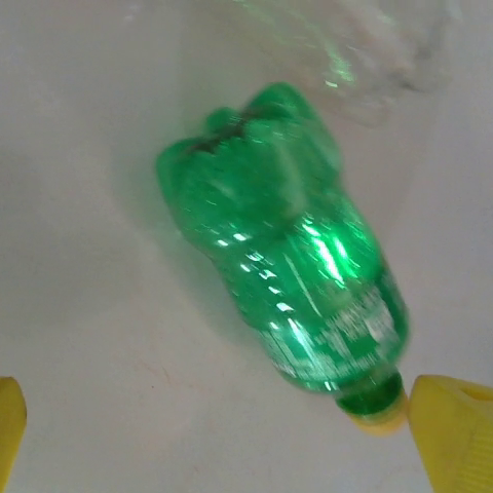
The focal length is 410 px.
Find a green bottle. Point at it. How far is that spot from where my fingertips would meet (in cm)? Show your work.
Where the fingertips would meet: at (214, 396), depth ≈ 9.4 cm
Green bottle: at (291, 277), depth ≈ 13.0 cm
Forward = object depth - fingertip depth = 13.0 - 9.4 = 3.6 cm
Right of the fingertips ≈ 2.5 cm
Down from the fingertips ≈ -2.5 cm
Distance = √(forward² + right² + down²) = √(3.6² + 2.5² + (-2.5)²) = 5.0 cm
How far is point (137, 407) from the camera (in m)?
0.168
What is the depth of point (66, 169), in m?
0.142
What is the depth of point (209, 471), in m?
0.190
